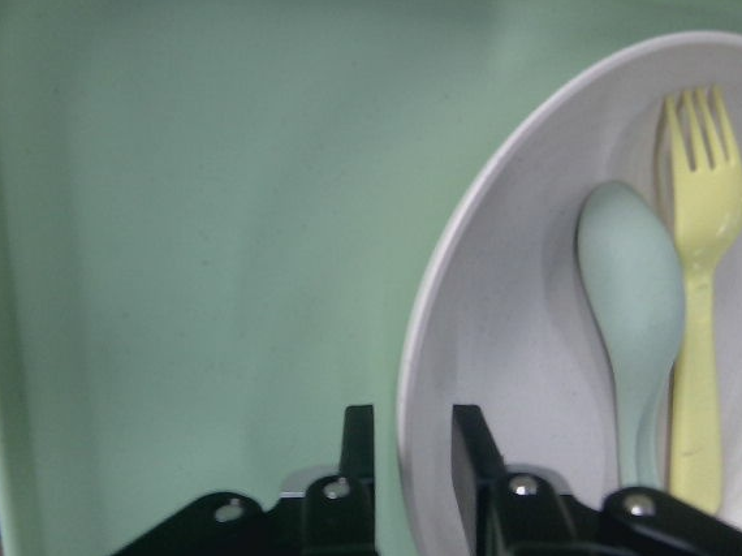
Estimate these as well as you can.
Distance from the claw tips to the plate at pixel 501,339 is estimated at 0.038 metres.
I can touch the fork at pixel 707,169 with my fingertips by moving 0.087 metres right, 0.070 metres up and 0.038 metres forward.
